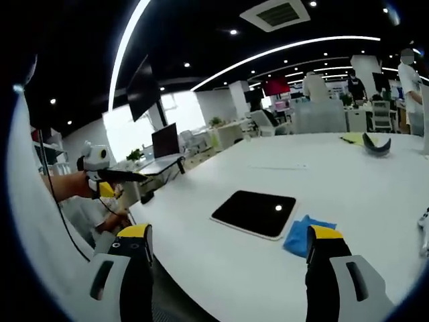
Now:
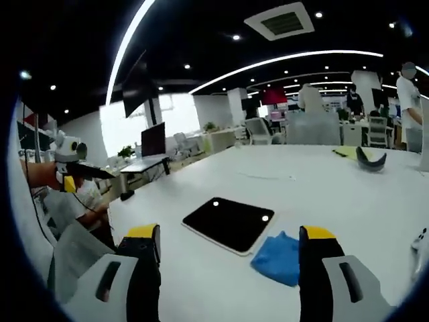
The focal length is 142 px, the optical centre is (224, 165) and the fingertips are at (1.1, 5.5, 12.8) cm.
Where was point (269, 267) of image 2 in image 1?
[300, 247]
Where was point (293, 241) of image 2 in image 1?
[317, 223]
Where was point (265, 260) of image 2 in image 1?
[297, 241]
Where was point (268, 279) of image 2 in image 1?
[300, 258]
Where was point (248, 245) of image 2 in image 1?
[278, 230]
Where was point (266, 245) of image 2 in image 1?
[294, 228]
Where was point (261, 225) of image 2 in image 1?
[286, 211]
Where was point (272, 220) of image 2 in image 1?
[295, 206]
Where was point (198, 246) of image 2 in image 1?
[231, 237]
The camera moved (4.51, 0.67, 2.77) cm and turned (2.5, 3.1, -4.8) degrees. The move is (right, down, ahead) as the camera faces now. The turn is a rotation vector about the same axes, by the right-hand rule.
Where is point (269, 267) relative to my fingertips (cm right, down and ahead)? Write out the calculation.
In image 1: (300, 247)
Lens distortion: too large to triangulate
Estimated depth ~ 19.3 cm
Right of the camera ~ 8.1 cm
Down from the camera ~ 18.0 cm
Offset = (right, down, depth) - fingertips = (8.1, 18.0, 19.3) - (1.1, 5.5, 12.8) = (7.0, 12.5, 6.5) cm
Between the fingers? no
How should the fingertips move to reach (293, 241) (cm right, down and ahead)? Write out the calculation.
In image 1: (317, 223)
Lens distortion: too large to triangulate
Estimated depth ~ 22.5 cm
Right of the camera ~ 13.7 cm
Down from the camera ~ 15.1 cm
Offset = (right, down, depth) - fingertips = (13.7, 15.1, 22.5) - (1.1, 5.5, 12.8) = (12.6, 9.6, 9.7) cm
Between the fingers? no
